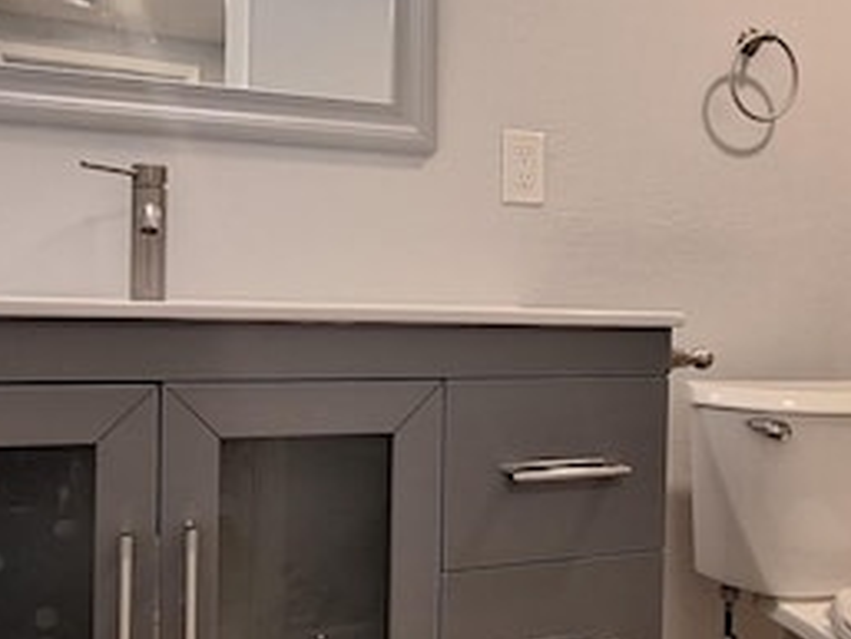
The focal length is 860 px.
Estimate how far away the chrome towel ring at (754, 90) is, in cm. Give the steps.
Edge pixels: (762, 28), (763, 128)
Real size ≈ 19.7 cm
Size in pixels = √((763 - 762)² + (128 - 28)²) = 100 px
Depth = focal length · real size / size in pixels = 860 · 19.7 / 100 = 169.4 cm
